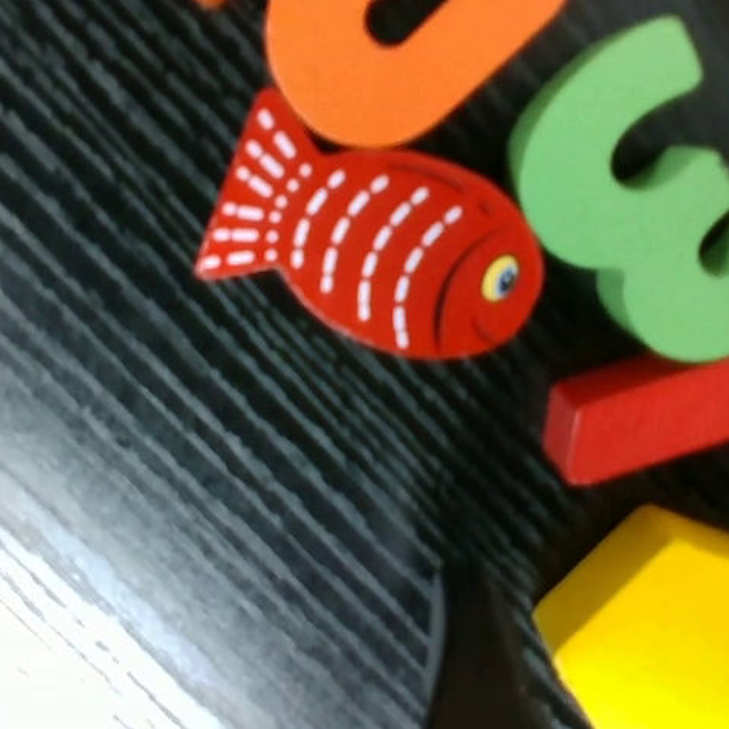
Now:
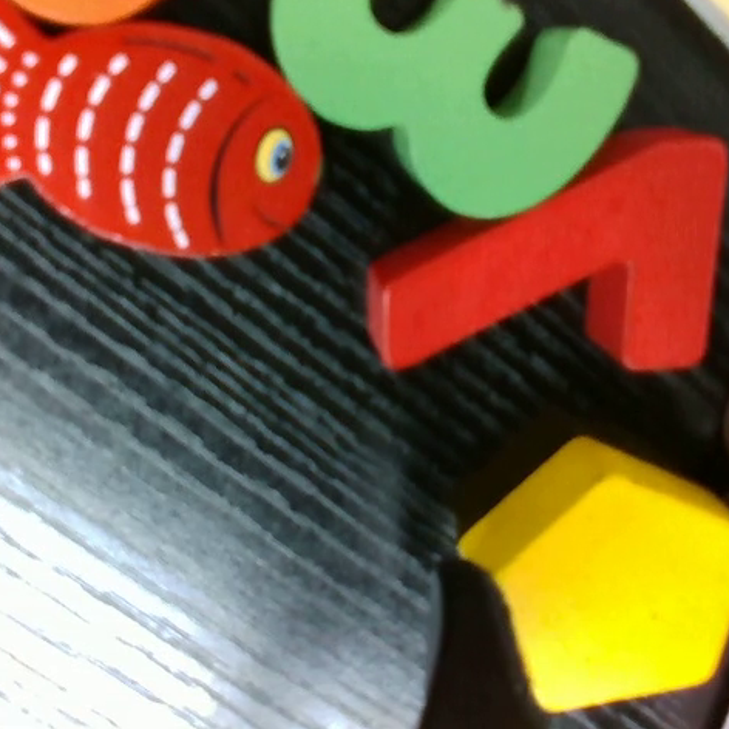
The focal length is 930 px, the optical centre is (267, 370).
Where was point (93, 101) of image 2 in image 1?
[351, 211]
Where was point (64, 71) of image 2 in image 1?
[331, 184]
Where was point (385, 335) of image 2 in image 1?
[570, 452]
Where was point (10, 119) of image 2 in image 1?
[276, 217]
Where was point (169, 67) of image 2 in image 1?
[422, 191]
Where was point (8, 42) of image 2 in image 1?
[289, 153]
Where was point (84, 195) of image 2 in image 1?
[325, 290]
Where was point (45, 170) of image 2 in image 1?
[296, 264]
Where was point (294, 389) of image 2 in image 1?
[461, 488]
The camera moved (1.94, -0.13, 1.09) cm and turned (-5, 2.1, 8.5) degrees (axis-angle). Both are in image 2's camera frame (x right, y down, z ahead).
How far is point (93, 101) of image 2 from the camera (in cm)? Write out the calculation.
Match in image 1: (351, 211)
Lens distortion: small
Without the rotation = (351, 211) rotated by (5, -2.1, -8.5) degrees = (287, 118)
Parallax in x = 287 − 93 = 194 px
Pixels from centre = 287 − 267 = 20 px
Depth = (focal length × move right − pixels from centre × move ahead) ÷ parallax = (930 × 1.94 − 20 × 1.09) ÷ 194 = (1804.2 − 21.8) ÷ 194 = 1782.4 ÷ 194 = 9.2 cm
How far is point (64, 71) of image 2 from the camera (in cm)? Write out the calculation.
Match in image 1: (331, 184)
Lens distortion: small
Without the rotation = (331, 184) rotated by (5, -2.1, -8.5) degrees = (263, 93)
Parallax in x = 263 − 64 = 199 px
Pixels from centre = 263 − 267 = -4 px
Depth = (focal length × move right − pixels from centre × move ahead) ÷ parallax = (930 × 1.94 − (-4) × 1.09) ÷ 199 = (1804.2 − (-4.36)) ÷ 199 = 1808.56 ÷ 199 = 9.1 cm
